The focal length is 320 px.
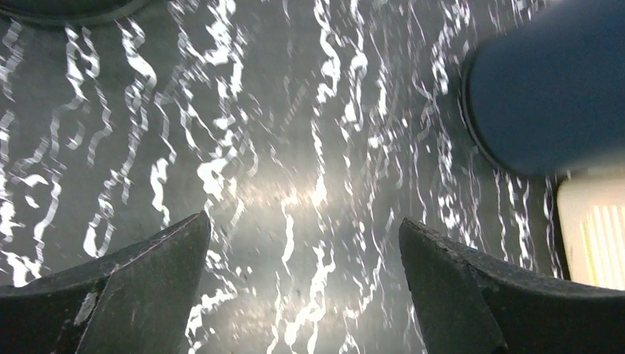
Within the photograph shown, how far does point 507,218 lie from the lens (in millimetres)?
462

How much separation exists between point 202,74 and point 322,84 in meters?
0.143

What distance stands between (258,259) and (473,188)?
1.035ft

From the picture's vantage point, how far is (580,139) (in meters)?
0.358

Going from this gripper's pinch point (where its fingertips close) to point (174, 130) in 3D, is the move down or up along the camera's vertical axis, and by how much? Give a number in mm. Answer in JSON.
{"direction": "up", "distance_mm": 72}

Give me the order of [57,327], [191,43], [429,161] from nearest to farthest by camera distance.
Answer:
1. [57,327]
2. [191,43]
3. [429,161]

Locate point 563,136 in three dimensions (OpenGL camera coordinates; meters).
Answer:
(0.301, 0.051, -0.369)

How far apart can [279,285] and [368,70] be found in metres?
0.294

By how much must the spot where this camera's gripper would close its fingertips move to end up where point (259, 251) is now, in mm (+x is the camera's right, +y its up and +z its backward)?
(-51, -60, -203)

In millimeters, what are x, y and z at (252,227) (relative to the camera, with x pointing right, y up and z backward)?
(-60, -52, -353)

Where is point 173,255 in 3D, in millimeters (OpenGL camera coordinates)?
(-44, -25, -105)

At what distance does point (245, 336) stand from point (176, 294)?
0.865 ft

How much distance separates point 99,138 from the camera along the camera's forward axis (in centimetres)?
31.8

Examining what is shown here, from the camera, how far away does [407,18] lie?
0.451m

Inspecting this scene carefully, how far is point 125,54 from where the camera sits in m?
0.334

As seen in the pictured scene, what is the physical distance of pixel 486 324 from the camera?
0.264 feet

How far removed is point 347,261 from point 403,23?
0.338m

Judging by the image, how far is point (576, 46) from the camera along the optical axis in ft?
1.057

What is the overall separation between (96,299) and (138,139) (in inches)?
11.88

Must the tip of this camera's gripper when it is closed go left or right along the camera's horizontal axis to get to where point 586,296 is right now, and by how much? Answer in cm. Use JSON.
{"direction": "right", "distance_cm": 5.0}

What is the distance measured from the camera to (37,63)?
0.309 meters

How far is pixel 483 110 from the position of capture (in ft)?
1.424

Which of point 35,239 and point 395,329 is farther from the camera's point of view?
point 395,329

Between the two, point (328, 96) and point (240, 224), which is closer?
point (240, 224)

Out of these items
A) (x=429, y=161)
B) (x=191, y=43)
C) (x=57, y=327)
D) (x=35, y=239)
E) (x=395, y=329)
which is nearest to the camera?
(x=57, y=327)

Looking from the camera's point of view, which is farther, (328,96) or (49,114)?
(328,96)

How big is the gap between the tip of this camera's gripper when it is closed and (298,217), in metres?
0.222
